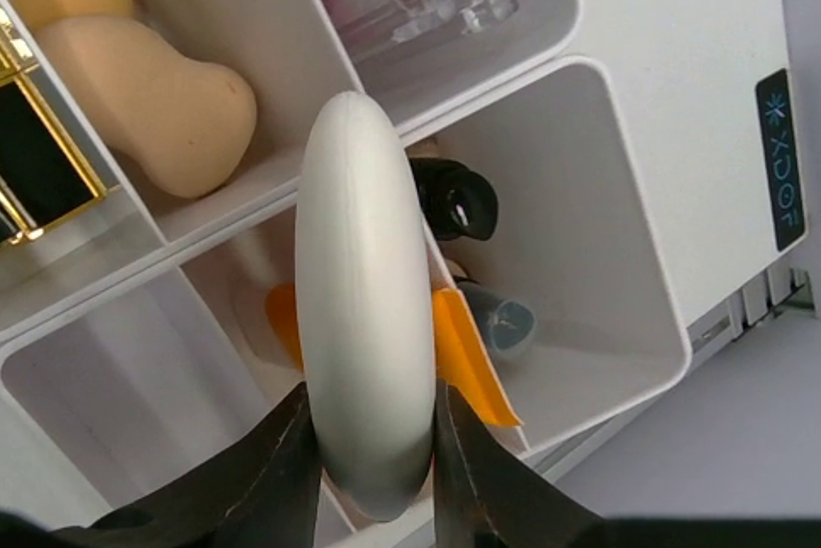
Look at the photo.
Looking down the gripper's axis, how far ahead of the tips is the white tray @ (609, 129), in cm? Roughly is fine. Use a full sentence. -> Moving straight along its axis, the tool tip reaches the level of the white tray @ (609, 129) after 5 cm.
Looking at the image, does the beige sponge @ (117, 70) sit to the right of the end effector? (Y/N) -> N
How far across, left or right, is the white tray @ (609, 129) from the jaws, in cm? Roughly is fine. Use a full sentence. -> The lateral move that lines the hand up with the white tray @ (609, 129) is 5 cm right.
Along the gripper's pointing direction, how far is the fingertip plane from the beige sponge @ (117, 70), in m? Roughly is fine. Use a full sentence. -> The axial distance from the jaws to the beige sponge @ (117, 70) is 0.07 m.
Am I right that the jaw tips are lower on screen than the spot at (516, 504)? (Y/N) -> N.
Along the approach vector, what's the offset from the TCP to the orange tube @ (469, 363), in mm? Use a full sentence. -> In the pointing direction, the distance still to close between the jaws and the orange tube @ (469, 363) is 18 mm.
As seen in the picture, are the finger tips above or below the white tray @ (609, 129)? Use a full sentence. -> In the picture, the finger tips are below the white tray @ (609, 129).
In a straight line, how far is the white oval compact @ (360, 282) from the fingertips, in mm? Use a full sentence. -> Measured from the fingertips, the white oval compact @ (360, 282) is 55 mm away.
